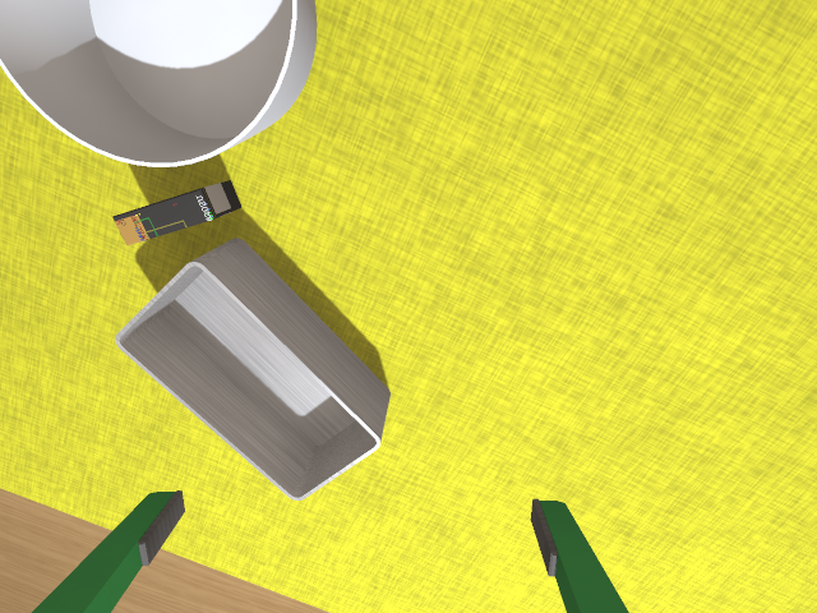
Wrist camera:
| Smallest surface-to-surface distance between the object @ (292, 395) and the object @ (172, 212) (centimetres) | 1.6 cm |
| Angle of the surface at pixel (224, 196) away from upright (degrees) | 0 deg |
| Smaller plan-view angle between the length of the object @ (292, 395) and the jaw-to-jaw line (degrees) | 49 deg |
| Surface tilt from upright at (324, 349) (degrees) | 0 deg |
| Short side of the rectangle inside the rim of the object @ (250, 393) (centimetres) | 7.2 cm |
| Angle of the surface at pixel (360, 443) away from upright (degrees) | 0 deg |
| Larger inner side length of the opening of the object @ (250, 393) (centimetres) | 14.3 cm |
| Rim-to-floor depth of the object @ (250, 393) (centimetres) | 5.1 cm |
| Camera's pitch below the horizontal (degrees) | 68 deg |
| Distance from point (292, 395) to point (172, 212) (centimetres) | 14.4 cm |
